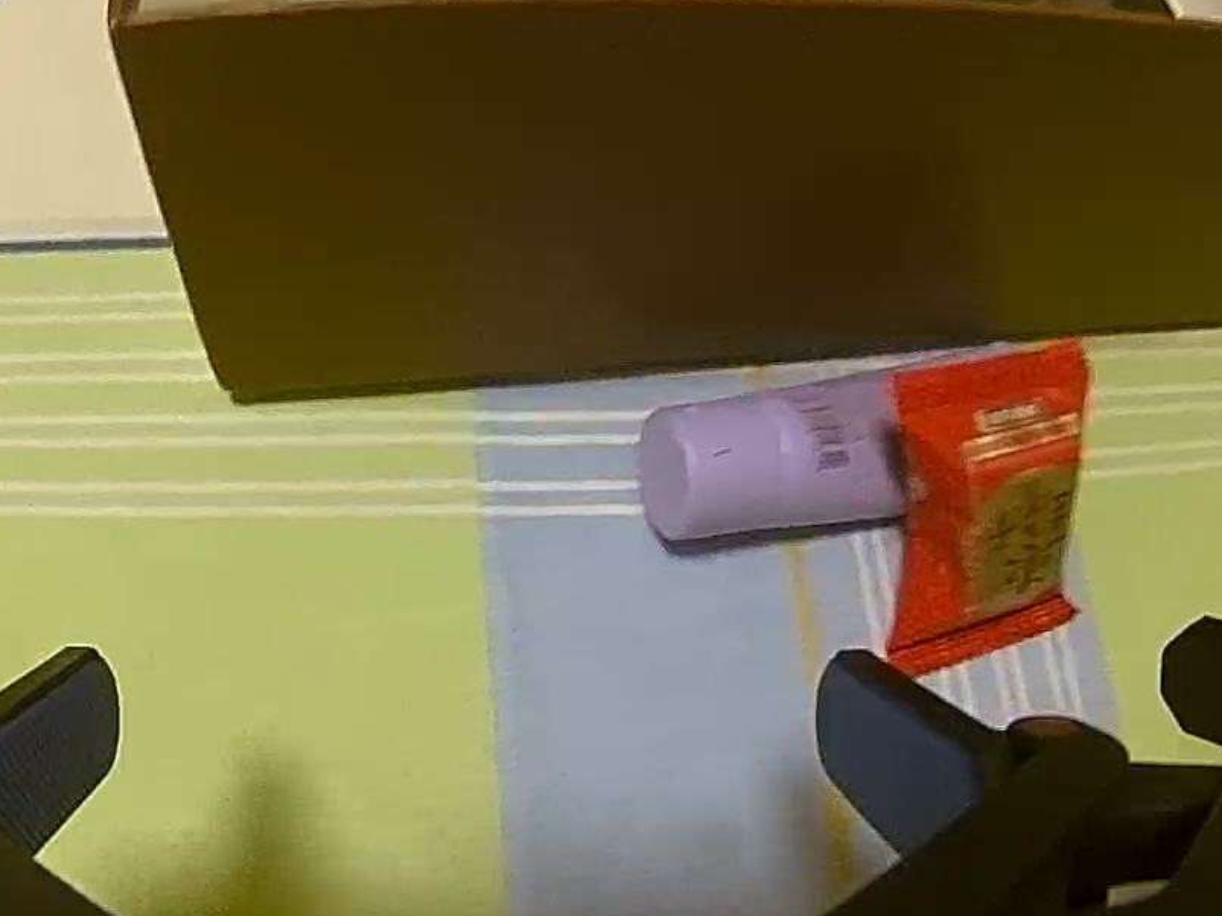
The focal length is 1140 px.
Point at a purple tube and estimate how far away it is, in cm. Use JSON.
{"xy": [805, 454], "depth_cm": 23.0}
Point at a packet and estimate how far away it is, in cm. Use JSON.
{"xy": [992, 432], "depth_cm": 21.1}
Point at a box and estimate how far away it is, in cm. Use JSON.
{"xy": [400, 192], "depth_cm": 19.6}
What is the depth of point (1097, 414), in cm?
26.6
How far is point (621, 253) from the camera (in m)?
0.219
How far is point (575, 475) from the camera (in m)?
0.254
